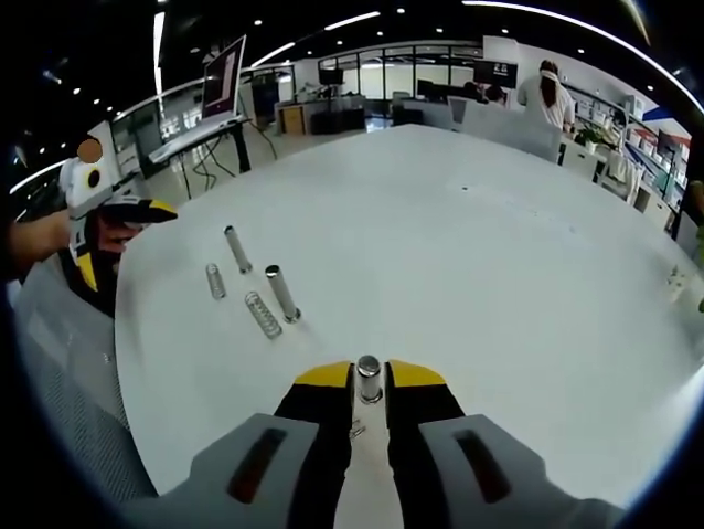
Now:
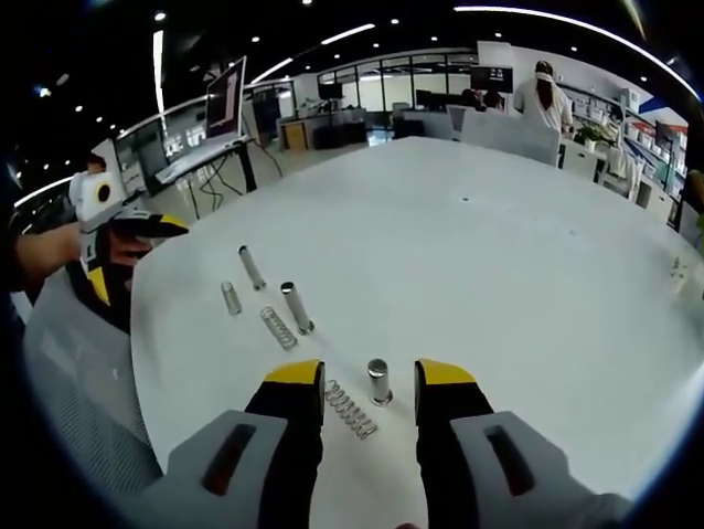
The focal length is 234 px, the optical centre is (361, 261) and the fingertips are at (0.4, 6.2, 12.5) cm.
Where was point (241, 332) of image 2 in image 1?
[224, 318]
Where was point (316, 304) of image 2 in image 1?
[302, 290]
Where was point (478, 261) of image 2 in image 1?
[476, 253]
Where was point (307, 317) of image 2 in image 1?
[293, 304]
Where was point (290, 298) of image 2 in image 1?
[275, 283]
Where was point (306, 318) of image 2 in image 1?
[292, 305]
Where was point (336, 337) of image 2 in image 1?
[323, 326]
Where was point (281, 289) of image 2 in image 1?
[266, 273]
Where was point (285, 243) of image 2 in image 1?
[274, 225]
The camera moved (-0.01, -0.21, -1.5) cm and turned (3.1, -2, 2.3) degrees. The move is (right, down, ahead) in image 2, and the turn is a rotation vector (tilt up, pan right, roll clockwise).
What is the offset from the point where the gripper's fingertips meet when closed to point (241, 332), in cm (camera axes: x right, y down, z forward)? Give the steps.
Same point in image 1: (224, 318)
Lens distortion: too large to triangulate
Depth ≈ 21.3 cm
Right of the camera ≈ -12.6 cm
Down from the camera ≈ 7.4 cm
From the fingertips = (right, down, depth) - fingertips = (-12.6, 7.4, 21.3) - (0.4, 6.2, 12.5) = (-13.0, 1.2, 8.8) cm
Would closing now pinch that exact spot? no
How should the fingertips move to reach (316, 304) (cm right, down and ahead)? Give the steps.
Same point in image 1: (302, 290)
Lens distortion: small
Without the rotation = (302, 290) rotated by (-3.1, 2, -2.3) degrees = (312, 305)
Shift in x = 312 - 316 = -4 px, too small to triangulate
Depth ≈ 23.8 cm
Right of the camera = (x - centre x) × depth / focal length = (316 - 361) × 23.8 / 234 = -4.6 cm
Down from the camera = (y - centre y) × depth / focal length = (304 - 261) × 23.8 / 234 = 4.4 cm
From the fingertips = (right, down, depth) - fingertips = (-4.6, 4.4, 23.8) - (0.4, 6.2, 12.5) = (-5.0, -1.8, 11.3) cm
Would closing now pinch that exact spot? no
